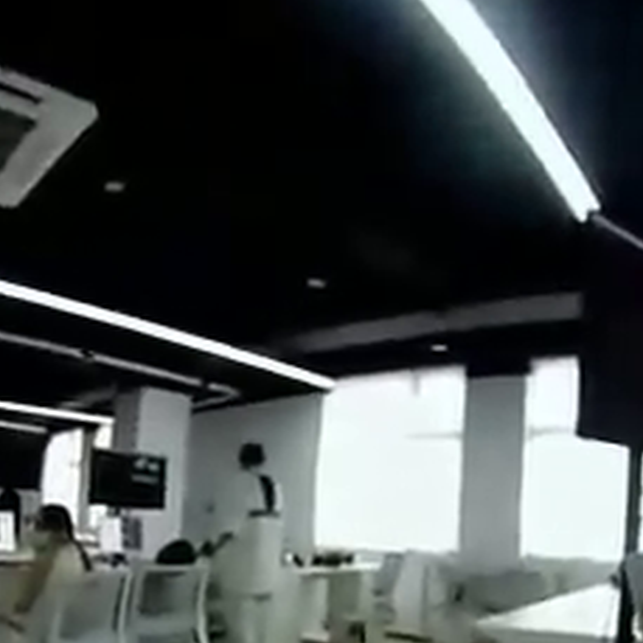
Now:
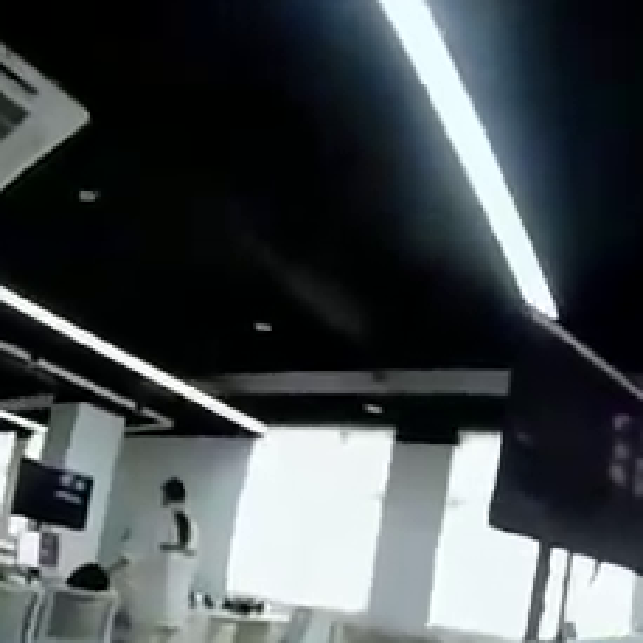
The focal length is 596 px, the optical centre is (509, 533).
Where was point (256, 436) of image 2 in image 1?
[326, 391]
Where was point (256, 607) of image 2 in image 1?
[346, 559]
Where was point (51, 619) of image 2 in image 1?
[142, 599]
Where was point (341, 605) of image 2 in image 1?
[431, 546]
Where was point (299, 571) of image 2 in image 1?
[386, 518]
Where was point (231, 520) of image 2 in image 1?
[312, 476]
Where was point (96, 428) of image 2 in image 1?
[163, 408]
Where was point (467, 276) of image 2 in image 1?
[516, 202]
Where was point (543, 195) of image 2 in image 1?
[579, 111]
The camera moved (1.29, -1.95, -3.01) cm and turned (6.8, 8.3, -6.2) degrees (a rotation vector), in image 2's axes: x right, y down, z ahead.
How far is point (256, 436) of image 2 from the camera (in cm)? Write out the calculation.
In image 1: (326, 391)
Lens distortion: too large to triangulate
Estimated depth ≈ 583.1 cm
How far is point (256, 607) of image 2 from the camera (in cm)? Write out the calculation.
In image 1: (346, 559)
Lens distortion: too large to triangulate
Estimated depth ≈ 473.4 cm
